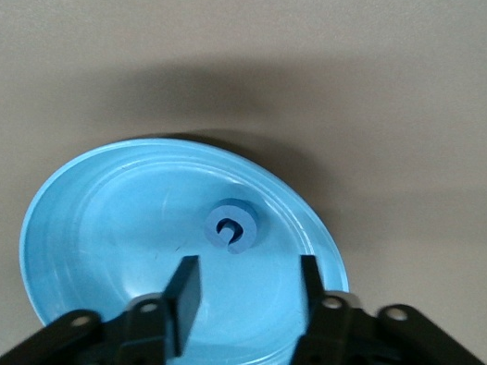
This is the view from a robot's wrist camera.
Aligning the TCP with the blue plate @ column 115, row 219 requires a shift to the left.
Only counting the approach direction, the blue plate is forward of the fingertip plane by 5.7 cm.
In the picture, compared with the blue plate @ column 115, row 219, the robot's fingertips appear lower.
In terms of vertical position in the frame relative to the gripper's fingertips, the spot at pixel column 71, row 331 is further down.
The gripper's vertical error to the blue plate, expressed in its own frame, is 0.7 cm up.
